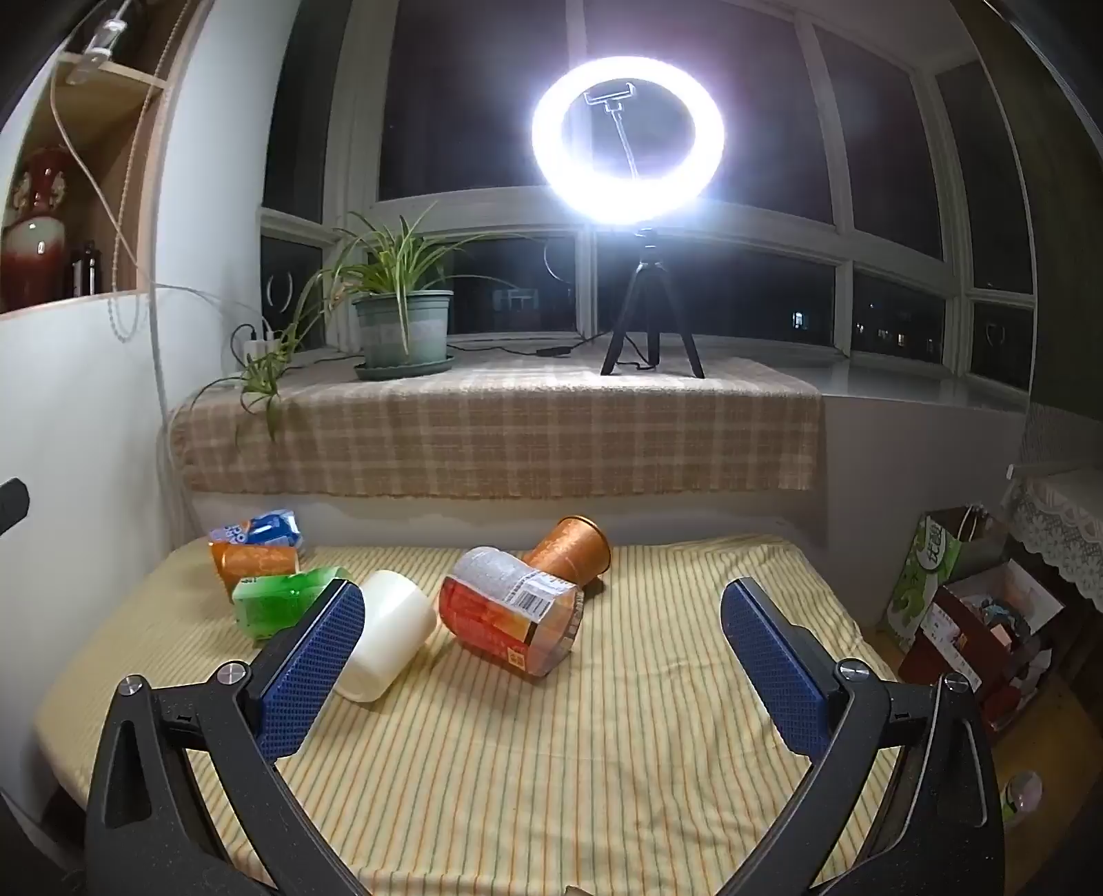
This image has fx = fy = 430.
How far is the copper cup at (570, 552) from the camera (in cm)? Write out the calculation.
Actual span: about 6.2 cm
Endpoints: (550, 532), (595, 577)
Span in the image = sqrt((595 - 550)^2 + (577 - 532)^2) = 64 px
Distance from the camera = focal length * actual span / span in the image = 430 * 6.2 / 64 = 41.7 cm
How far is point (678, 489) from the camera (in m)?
0.49
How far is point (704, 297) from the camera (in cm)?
113.8
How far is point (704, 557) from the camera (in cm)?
44.4
